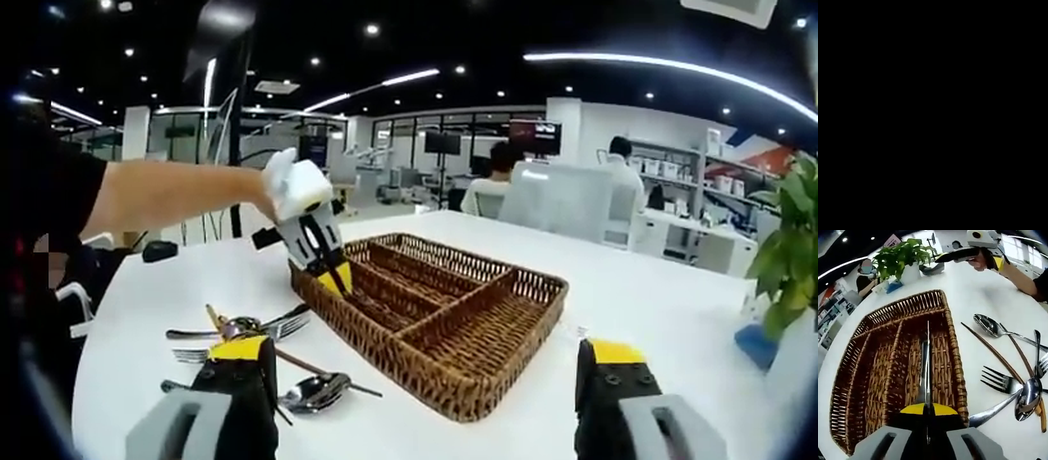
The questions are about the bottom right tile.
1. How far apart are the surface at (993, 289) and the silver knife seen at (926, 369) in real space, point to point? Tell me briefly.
I'd say 34.5 centimetres.
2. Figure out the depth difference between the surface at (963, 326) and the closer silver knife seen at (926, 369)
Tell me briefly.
The surface at (963, 326) is farther by 4.3 centimetres.
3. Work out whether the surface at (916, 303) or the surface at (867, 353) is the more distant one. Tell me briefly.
the surface at (916, 303)
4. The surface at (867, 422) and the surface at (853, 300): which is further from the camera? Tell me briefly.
I'd go with the surface at (853, 300).
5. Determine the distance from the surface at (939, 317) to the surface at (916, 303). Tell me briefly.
10.7 centimetres or so.
